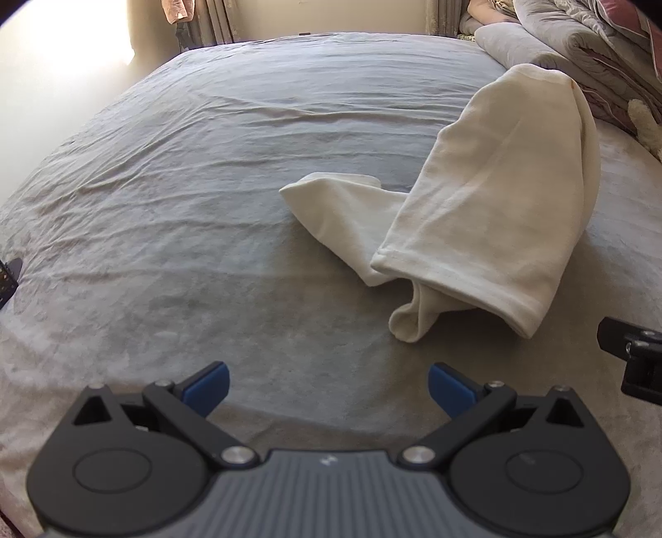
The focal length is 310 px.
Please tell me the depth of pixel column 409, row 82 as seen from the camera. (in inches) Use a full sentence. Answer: Pixel column 409, row 82 lies at roughly 19.8 in from the camera.
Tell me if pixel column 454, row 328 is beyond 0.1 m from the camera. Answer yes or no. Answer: yes
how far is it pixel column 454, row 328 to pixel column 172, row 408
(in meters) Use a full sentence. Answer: The Euclidean distance from pixel column 454, row 328 to pixel column 172, row 408 measures 0.180 m.
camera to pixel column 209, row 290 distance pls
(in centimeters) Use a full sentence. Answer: Along the camera's viewing axis, pixel column 209, row 290 is 23.5 cm out.
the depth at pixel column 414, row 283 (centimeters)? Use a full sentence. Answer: The depth of pixel column 414, row 283 is 18.7 cm.
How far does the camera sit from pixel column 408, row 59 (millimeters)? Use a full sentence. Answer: Pixel column 408, row 59 lies at roughly 634 mm from the camera.
